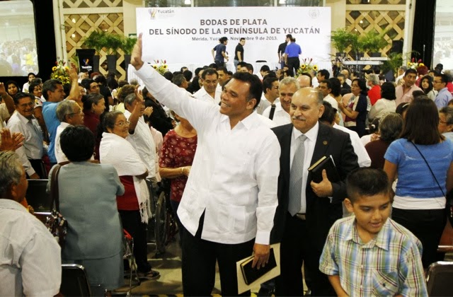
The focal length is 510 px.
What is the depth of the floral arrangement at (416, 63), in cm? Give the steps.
Edge pixels: (407, 63), (424, 65)
True size: about 36.0 cm
Size in the image = sqrt((424 - 407)^2 + (65 - 63)^2) = 17 px
Depth = focal length * true size / size in the image = 510 * 36.0 / 17 = 1080.0 cm
